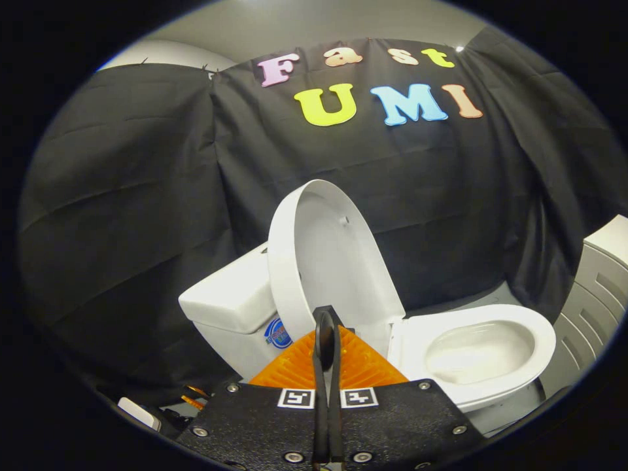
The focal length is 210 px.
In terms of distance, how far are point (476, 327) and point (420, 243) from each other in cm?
71.7

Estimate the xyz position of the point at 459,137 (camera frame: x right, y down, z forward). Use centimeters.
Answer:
(74.9, -60.4, 79.1)

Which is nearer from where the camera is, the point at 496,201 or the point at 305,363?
the point at 305,363

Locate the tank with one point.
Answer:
[231, 301]

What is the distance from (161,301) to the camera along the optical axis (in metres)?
0.68

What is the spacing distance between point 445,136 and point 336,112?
0.59 metres

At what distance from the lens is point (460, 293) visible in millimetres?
1005

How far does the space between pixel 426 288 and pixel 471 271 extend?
1.017 feet

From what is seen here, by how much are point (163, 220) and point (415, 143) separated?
1248 millimetres

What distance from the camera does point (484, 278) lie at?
0.95 m

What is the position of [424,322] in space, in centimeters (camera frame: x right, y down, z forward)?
(26.3, 24.3, 42.0)

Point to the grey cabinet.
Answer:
(601,294)

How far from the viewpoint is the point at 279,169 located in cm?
98.6

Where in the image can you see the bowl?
(477, 350)

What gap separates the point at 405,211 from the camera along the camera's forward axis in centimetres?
96.1

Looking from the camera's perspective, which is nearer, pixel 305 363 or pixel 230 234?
pixel 305 363

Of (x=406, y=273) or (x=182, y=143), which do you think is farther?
(x=406, y=273)

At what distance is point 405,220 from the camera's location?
0.97 m

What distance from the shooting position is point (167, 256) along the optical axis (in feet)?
2.47

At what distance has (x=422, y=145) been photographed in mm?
857

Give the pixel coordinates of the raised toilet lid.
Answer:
[326,255]
